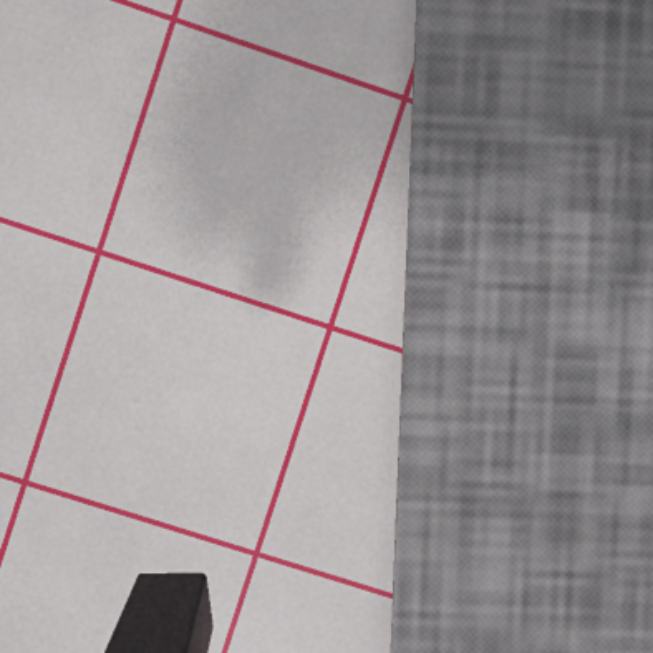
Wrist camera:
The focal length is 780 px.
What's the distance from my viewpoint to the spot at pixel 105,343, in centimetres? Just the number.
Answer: 16.3
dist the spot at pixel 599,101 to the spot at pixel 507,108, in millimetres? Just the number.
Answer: 19
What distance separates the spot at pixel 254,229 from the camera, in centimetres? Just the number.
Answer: 16.3
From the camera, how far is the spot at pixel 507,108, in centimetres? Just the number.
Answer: 16.1
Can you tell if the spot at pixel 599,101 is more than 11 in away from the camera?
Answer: no
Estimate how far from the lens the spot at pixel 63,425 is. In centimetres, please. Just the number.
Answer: 16.3
